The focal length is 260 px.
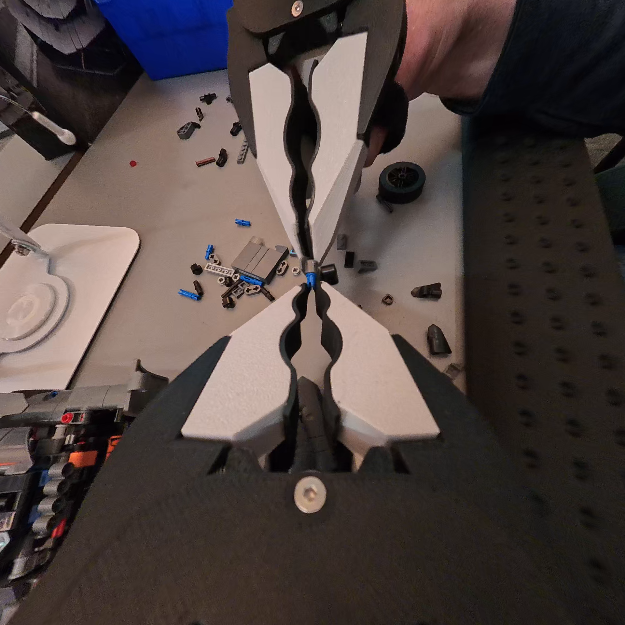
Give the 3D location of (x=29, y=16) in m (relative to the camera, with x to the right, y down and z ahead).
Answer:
(-0.331, -0.345, 0.306)

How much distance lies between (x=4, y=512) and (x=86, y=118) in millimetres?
480

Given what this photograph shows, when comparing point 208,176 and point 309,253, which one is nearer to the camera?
point 309,253

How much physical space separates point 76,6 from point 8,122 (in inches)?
7.12

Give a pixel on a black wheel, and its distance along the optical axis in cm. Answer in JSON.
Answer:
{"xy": [402, 182], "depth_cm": 25.1}

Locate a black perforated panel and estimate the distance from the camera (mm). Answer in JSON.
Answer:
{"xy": [524, 304], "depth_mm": 182}

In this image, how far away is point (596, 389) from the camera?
156 mm

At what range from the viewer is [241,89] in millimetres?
140

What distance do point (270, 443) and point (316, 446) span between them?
10.1 centimetres

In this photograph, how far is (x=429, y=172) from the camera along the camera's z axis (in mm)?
267

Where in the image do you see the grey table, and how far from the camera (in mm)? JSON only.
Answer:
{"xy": [162, 189], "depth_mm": 322}

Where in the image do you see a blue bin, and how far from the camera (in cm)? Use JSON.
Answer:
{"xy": [169, 34], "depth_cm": 37.3}

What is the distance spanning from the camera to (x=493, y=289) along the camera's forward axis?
19.1 cm

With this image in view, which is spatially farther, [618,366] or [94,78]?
[94,78]

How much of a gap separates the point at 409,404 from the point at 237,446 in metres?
0.045

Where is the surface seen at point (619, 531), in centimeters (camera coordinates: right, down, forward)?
(15.3, 10.9, 13.1)

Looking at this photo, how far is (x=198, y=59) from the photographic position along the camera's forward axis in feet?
1.316

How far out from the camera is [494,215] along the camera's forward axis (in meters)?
0.214

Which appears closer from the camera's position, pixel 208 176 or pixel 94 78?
pixel 208 176

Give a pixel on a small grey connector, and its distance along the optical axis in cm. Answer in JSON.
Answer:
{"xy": [308, 263], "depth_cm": 14.3}

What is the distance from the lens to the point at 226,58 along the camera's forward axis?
0.398 metres

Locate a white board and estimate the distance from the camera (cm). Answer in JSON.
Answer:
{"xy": [98, 267], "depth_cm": 28.2}

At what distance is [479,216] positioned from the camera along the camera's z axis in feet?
0.721
